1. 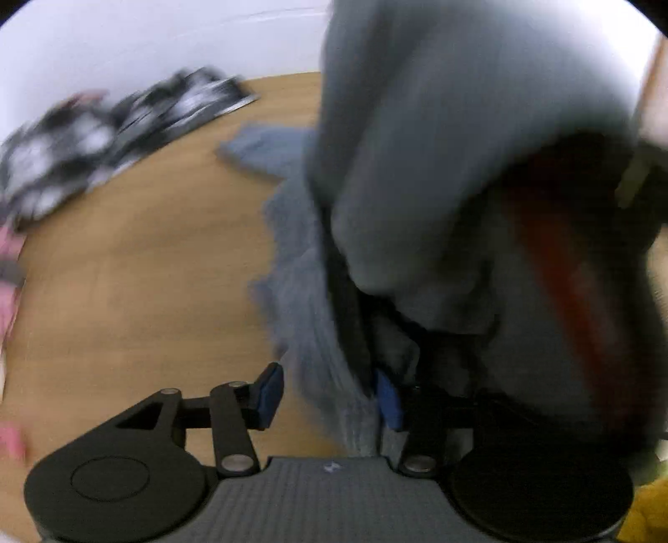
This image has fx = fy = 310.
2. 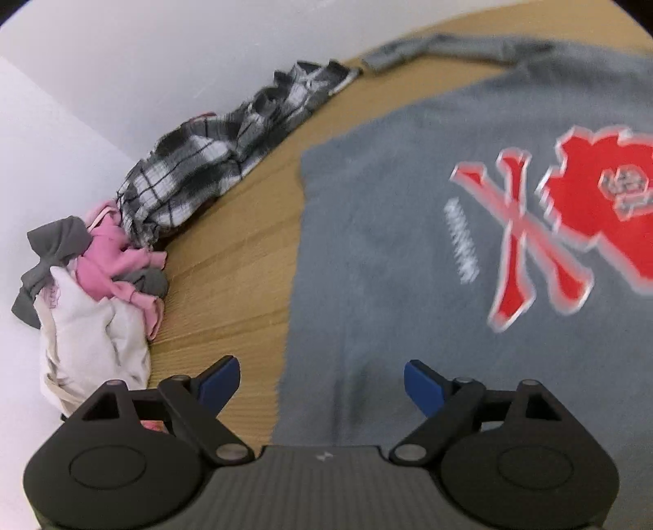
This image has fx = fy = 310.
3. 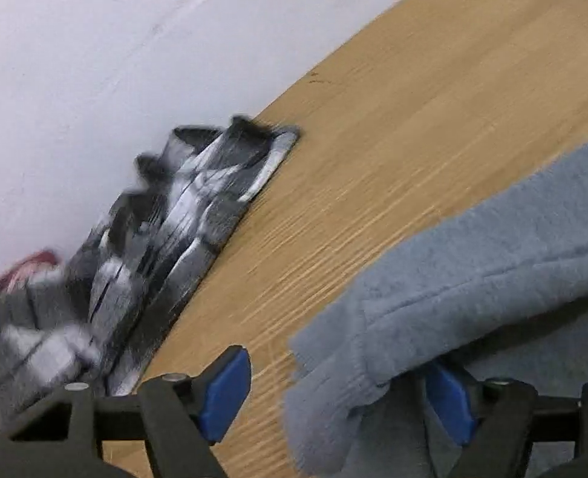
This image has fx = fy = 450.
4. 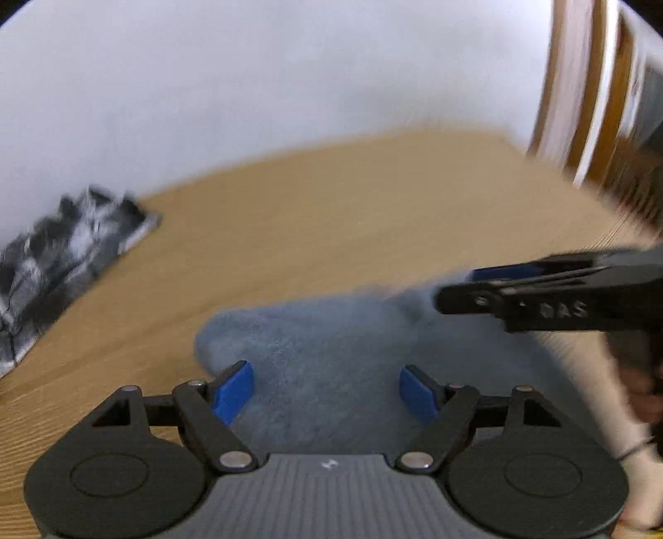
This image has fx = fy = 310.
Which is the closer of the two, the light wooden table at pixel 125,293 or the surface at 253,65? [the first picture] light wooden table at pixel 125,293
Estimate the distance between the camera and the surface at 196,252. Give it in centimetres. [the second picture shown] 48.4
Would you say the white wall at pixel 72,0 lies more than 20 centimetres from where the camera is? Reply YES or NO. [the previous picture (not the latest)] YES.
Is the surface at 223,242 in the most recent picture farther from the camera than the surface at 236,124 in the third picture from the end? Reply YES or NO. NO.
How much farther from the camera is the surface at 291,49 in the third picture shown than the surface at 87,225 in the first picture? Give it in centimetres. 15.1
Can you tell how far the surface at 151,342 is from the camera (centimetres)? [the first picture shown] 25.0
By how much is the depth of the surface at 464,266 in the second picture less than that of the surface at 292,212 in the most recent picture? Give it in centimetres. 20.7
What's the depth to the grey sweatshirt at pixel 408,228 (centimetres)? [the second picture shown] 25.1
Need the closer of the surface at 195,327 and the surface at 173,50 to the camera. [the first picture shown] surface at 195,327
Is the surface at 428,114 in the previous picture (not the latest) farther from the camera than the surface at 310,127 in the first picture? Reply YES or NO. NO.
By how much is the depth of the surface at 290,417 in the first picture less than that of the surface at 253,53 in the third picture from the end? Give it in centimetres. 33.1
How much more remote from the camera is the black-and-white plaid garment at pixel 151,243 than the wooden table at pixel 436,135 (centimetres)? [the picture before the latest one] 17.1
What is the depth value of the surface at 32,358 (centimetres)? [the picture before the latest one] 38.7
